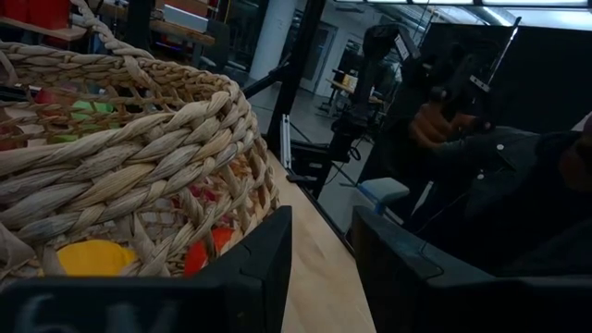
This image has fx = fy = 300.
what depth is pixel (399, 304) at
Answer: 7.0 cm
In terms of distance to the camera, which is greater: pixel (177, 26) or pixel (323, 250)?
Answer: pixel (177, 26)
Tell me the distance from the viewpoint to pixel (45, 255).
Answer: 9.7 cm
For this image, determine the depth of pixel (258, 174).
Answer: 17.7 cm
Does the camera see pixel (273, 247) at a greater distance than pixel (84, 155)? True or false?
Answer: false
How long would a straight line from pixel (273, 247) to pixel (258, 174) be?
Answer: 10.9 cm
Measure pixel (323, 250) to pixel (45, 255), straight line.
Answer: 42.5 cm
